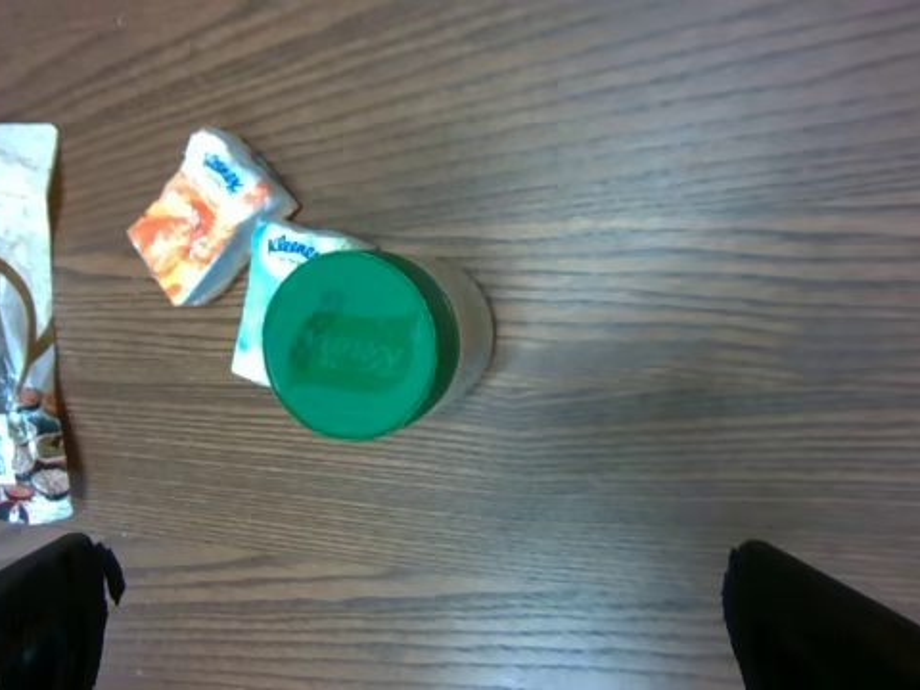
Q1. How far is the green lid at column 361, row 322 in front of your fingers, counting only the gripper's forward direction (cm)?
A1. about 12.0 centimeters

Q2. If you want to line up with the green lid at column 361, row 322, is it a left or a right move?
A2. left

